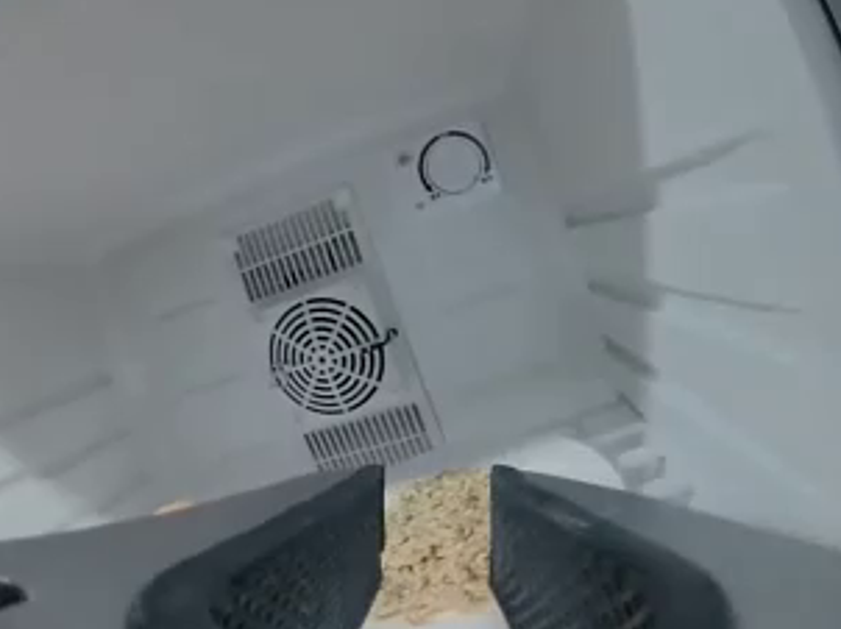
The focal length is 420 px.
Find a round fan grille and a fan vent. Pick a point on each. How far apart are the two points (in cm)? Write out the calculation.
Round fan grille: pixel (327, 352), depth ≈ 27.8 cm
Fan vent: pixel (304, 249), depth ≈ 27.6 cm
Difference across the image ≈ 7.2 cm
Depth difference = 27.8 − 27.6 = 0.2 cm
Distance = √(difference across the image² + depth difference²) = √(7.2² + 0.2²) = 7.2 cm
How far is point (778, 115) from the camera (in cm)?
6.8
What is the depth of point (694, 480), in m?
0.159
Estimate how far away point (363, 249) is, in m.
0.274
